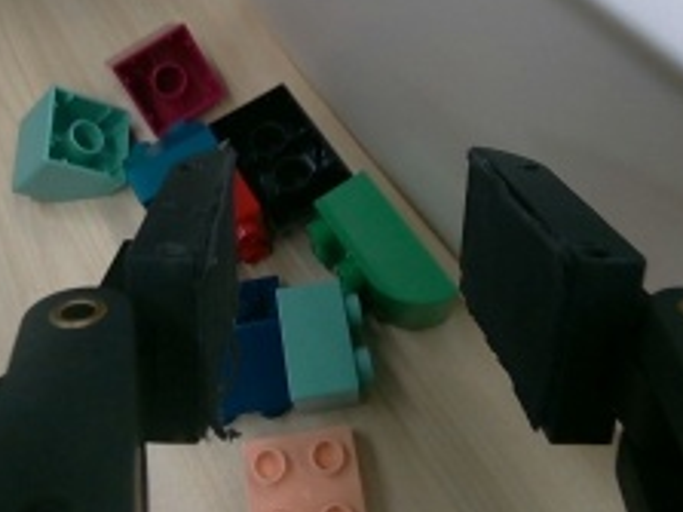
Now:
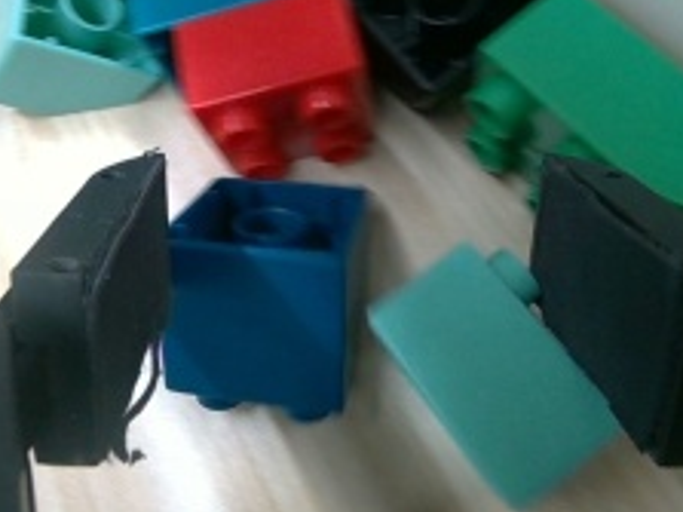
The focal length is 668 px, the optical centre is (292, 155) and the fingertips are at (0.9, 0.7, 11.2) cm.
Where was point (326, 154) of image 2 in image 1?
[247, 260]
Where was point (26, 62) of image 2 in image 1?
[49, 173]
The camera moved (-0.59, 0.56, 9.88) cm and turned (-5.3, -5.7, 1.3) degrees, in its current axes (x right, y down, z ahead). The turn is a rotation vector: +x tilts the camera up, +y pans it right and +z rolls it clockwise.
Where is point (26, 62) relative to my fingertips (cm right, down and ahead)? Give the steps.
Match in image 1: (49, 173)
Lens distortion: small
Without the rotation = (49, 173) rotated by (5.3, 5.7, -1.3) degrees = (121, 116)
Shift in x = 121 - 26 = 95 px
Pixels from centre = 121 - 292 = -171 px
Depth = (focal length · move right - pixels from centre · move ahead) / shift = (668 · (-0.59) - (-171) · 9.88) / 95 = (-394.12 - (-1689.48)) / 95 = 1295.36 / 95 = 13.6 cm
Right of the camera = (x - centre x) · depth / focal length = (26 - 292) · 13.6 / 668 = -5.4 cm
Down from the camera = (y - centre y) · depth / focal length = (62 - 155) · 13.6 / 668 = -1.9 cm
From the fingertips = (right, down, depth) - fingertips = (-5.4, -1.9, 13.6) - (0.9, 0.7, 11.2) = (-6.3, -2.6, 2.4) cm
Between the fingers? no
